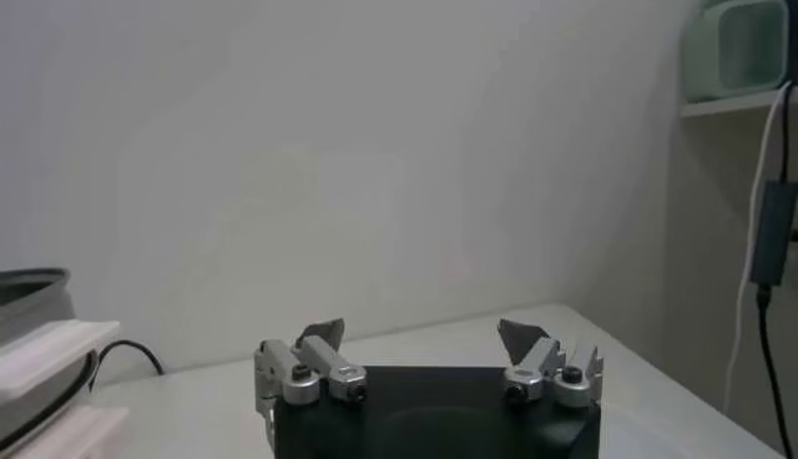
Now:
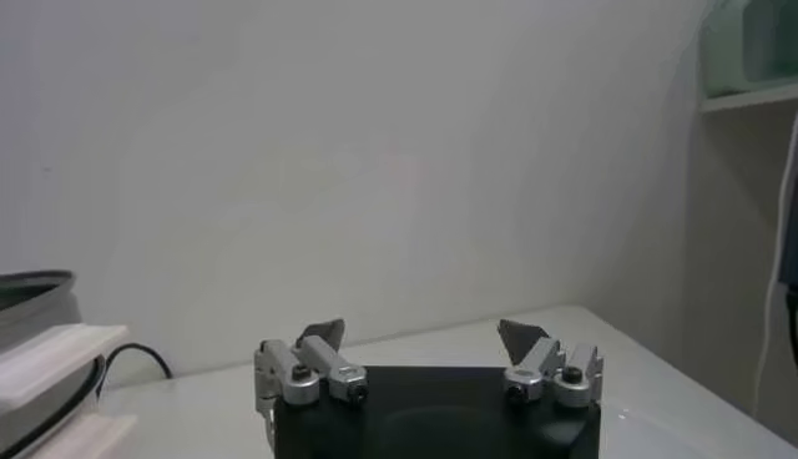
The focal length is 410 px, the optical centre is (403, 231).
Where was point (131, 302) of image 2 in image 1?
[123, 299]
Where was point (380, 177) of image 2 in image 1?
[369, 178]
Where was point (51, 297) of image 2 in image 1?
[46, 294]
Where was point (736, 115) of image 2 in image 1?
[714, 120]
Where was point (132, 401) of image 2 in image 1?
[124, 396]
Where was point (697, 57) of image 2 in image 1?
[677, 64]
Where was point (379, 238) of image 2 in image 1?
[368, 238]
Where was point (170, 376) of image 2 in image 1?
[161, 372]
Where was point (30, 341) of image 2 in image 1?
[27, 335]
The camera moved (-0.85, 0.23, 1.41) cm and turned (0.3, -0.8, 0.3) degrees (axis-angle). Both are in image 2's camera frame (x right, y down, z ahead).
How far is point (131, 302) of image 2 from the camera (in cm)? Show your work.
Match in image 1: (123, 299)
Lens distortion: small
Corrected for the turn = (123, 299) rotated by (-0.3, 0.8, -0.3) degrees = (131, 302)
Shift in x = 131 - 131 = 0 px, too small to triangulate
Depth by eye ≈ 57.1 cm
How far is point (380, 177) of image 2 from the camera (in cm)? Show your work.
Match in image 1: (369, 178)
Lens distortion: small
Corrected for the turn = (369, 178) rotated by (-0.3, 0.8, -0.3) degrees = (375, 180)
Shift in x = 375 - 380 = -5 px, too small to triangulate
Depth by eye ≈ 56.4 cm
